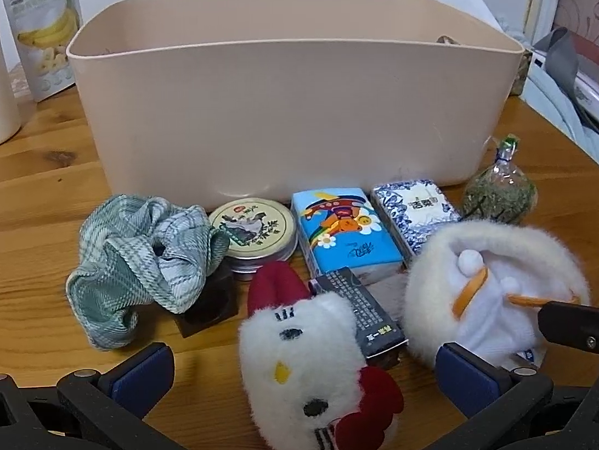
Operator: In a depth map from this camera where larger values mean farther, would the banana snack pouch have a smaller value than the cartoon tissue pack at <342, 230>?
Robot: no
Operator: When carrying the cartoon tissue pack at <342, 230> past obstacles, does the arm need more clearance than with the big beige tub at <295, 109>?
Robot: no
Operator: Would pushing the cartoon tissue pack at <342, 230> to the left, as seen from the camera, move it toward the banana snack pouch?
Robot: yes
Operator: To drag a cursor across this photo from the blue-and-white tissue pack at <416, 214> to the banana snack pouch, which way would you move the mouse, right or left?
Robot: left
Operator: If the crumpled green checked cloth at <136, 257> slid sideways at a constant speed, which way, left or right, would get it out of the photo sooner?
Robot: left
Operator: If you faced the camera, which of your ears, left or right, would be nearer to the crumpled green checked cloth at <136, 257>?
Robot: right
